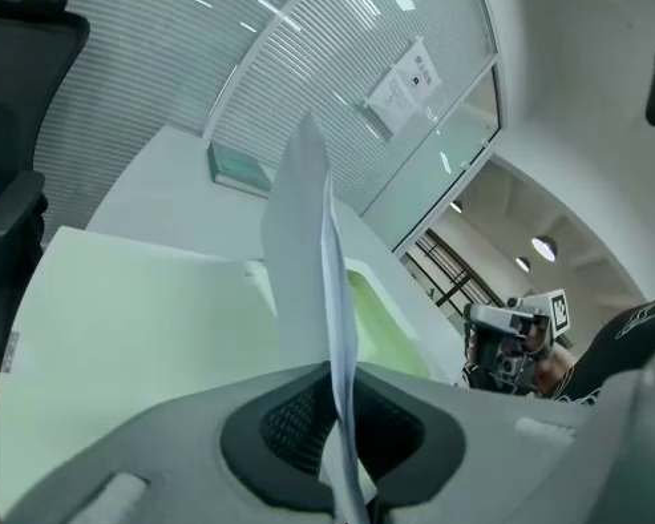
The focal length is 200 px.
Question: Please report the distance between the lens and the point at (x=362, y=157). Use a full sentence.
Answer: The point at (x=362, y=157) lies at roughly 109.1 cm from the camera.

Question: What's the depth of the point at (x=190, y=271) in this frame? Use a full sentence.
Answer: The photo places the point at (x=190, y=271) at a depth of 23.9 cm.

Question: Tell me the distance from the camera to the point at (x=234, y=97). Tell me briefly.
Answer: The point at (x=234, y=97) sits 60.5 cm from the camera.

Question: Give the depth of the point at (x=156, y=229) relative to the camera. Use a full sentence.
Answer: The z-distance from the camera to the point at (x=156, y=229) is 24.9 cm.

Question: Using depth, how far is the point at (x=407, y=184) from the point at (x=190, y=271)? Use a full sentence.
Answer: In the real scene, the point at (x=407, y=184) and the point at (x=190, y=271) are separated by 160.7 cm, point to point.

